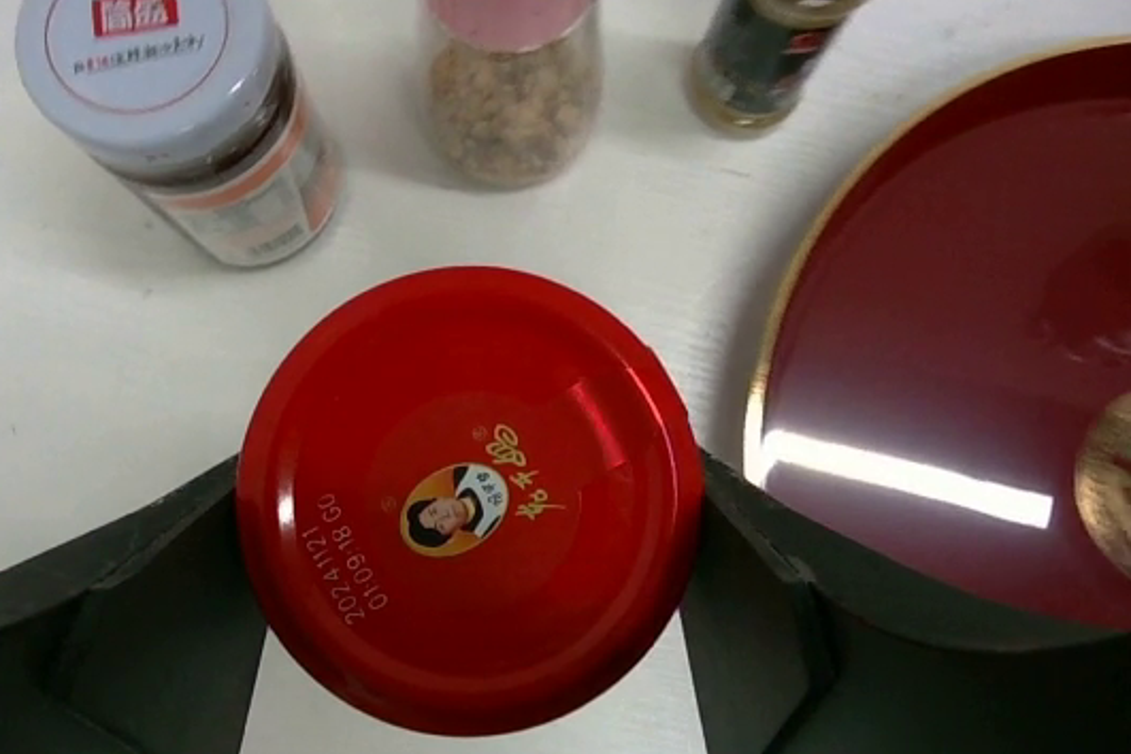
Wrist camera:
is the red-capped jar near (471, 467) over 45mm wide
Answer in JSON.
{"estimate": true}
